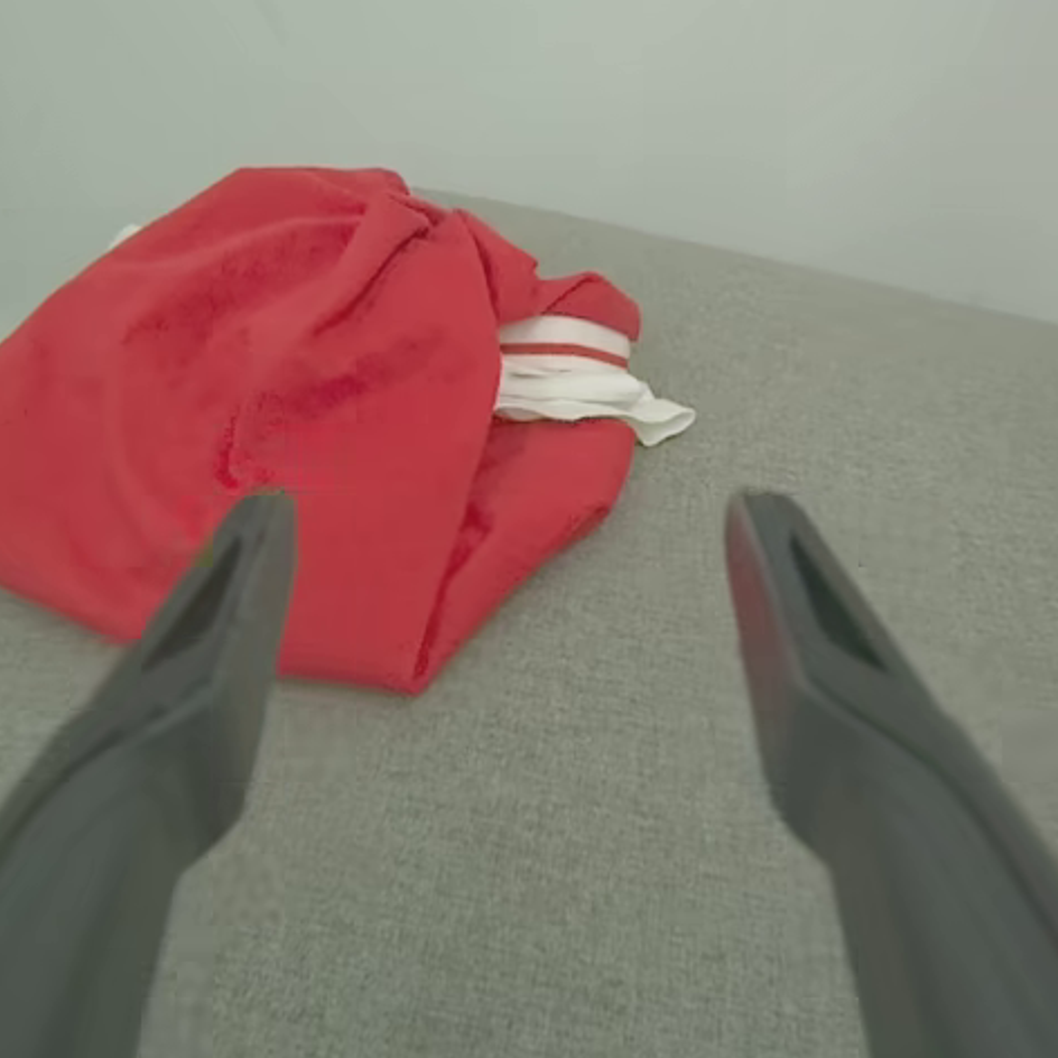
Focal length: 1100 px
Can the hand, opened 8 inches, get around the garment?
yep

